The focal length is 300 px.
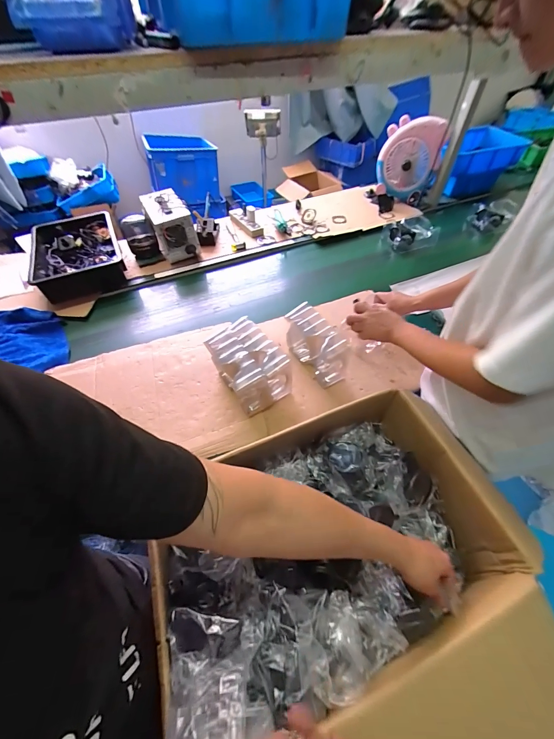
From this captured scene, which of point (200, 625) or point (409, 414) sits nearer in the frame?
point (200, 625)

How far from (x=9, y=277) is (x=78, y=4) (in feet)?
2.83

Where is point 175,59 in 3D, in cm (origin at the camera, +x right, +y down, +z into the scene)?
(-12.2, -37.2, 35.7)

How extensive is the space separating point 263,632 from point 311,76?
0.77 metres

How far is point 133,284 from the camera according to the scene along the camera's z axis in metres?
0.95

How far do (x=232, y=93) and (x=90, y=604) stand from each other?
0.62 meters

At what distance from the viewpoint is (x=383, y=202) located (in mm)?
1150

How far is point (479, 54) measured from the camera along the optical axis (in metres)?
0.50

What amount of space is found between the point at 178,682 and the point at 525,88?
283.1 centimetres

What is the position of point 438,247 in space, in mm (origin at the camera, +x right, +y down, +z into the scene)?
(576, -432, 1058)

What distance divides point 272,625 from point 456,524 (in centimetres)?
35.4

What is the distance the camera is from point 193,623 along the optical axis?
389 millimetres

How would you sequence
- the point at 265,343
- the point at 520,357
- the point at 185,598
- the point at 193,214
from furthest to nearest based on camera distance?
the point at 193,214 > the point at 265,343 > the point at 185,598 > the point at 520,357

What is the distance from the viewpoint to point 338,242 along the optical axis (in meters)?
1.11

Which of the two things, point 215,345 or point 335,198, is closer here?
point 215,345

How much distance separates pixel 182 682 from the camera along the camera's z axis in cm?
34.1

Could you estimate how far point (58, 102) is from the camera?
1.143 feet

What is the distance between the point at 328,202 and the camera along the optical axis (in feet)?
4.11

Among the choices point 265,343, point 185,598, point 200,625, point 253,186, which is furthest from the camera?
point 253,186

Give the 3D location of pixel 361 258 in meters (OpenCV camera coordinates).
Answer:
(0.296, -0.392, 1.048)

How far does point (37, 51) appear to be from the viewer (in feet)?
1.11

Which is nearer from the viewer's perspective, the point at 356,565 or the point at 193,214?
the point at 356,565

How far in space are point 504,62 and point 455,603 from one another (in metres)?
0.90
